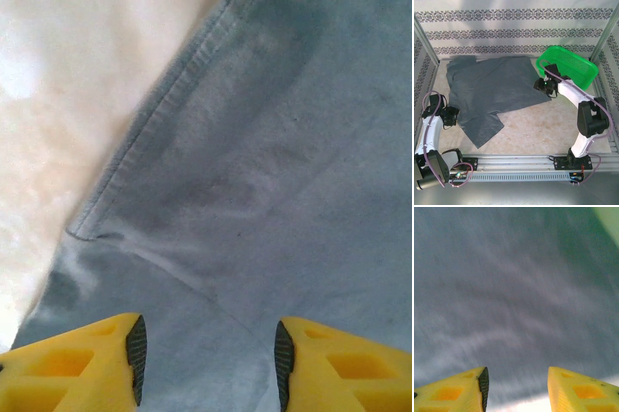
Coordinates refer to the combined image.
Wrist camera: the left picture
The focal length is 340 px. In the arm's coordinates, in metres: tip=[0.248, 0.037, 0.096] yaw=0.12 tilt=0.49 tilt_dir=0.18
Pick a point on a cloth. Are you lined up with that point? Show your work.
Cloth: pixel (308, 172)
Spot straight below the gripper: (127, 215)
Offset right in the picture ≈ 0.105 m
Offset up in the picture ≈ 0.009 m
Picture right, in the arm's axes = (cos(yaw), sin(yaw)) = (cos(0.12), sin(0.12)) = (0.993, 0.120)
Picture up, in the arm's axes = (-sin(yaw), cos(yaw)) = (-0.120, 0.993)
Move = offset right × picture right + offset up × picture up = 0.105 × (0.993, 0.120) + 0.009 × (-0.120, 0.993) = (0.103, 0.022) m
Goal = tip + move = (0.248, 0.037) + (0.103, 0.022) = (0.351, 0.059) m
Length of the move = √(0.103² + 0.022²) = 0.105 m
Lined up (within 0.02 m)? 0.105 ≥ 0.02, so no
